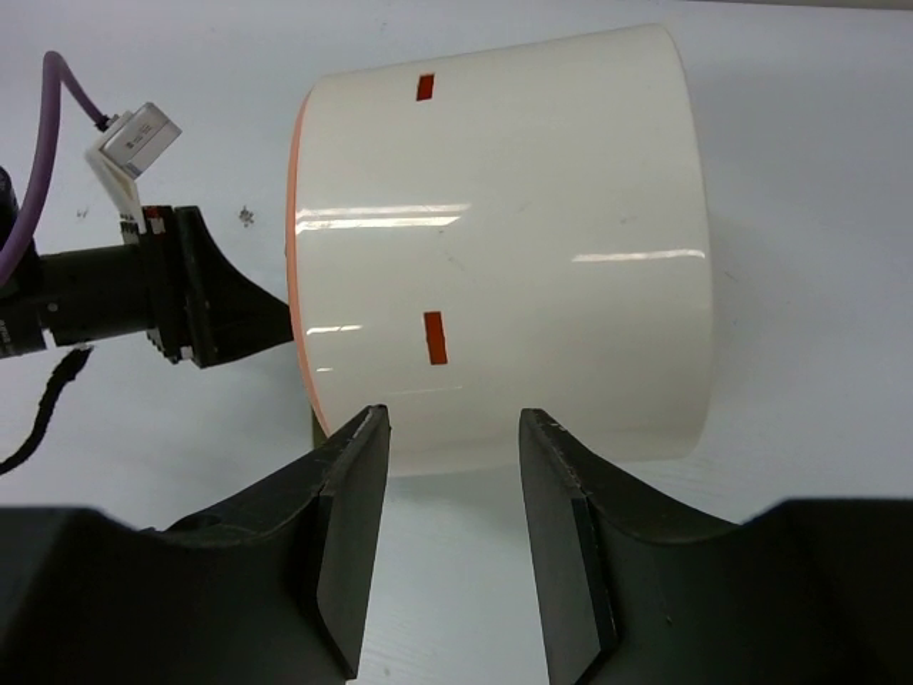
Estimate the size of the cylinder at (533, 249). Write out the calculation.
True size ≈ 16.4 cm
Edge pixels: (289, 264), (706, 239)
Size in the image = sqrt((706 - 289)^2 + (264 - 239)^2) = 418 px
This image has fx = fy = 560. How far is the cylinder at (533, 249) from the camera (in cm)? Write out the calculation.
Distance from the camera = focal length * true size / size in the image = 560 * 16.4 / 418 = 22.0 cm
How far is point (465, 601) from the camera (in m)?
0.437
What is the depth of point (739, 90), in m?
0.463
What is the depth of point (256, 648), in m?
0.063
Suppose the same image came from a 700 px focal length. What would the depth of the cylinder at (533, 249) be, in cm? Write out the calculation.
Distance from the camera = focal length * true size / size in the image = 700 * 16.4 / 418 = 27.5 cm
